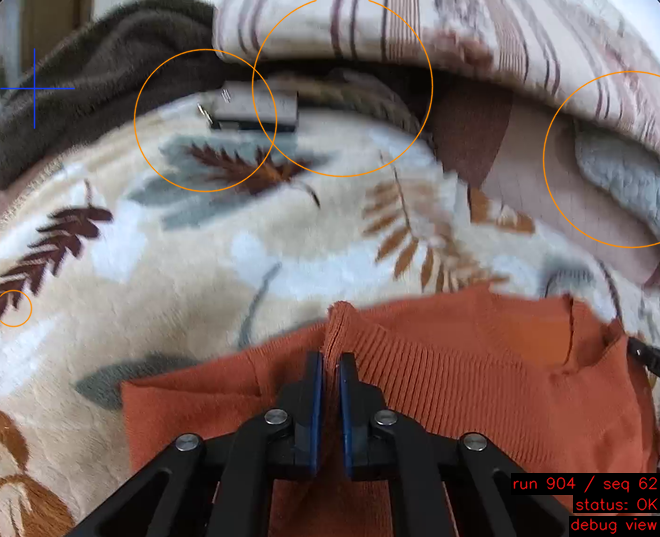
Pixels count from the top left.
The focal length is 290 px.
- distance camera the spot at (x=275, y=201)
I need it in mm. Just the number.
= 198
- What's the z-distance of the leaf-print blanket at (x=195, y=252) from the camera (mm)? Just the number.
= 164
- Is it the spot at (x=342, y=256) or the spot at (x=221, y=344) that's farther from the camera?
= spot at (x=342, y=256)
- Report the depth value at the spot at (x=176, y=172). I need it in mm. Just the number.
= 201
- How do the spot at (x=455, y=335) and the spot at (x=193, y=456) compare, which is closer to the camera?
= spot at (x=193, y=456)
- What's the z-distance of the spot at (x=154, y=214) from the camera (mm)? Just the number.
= 178
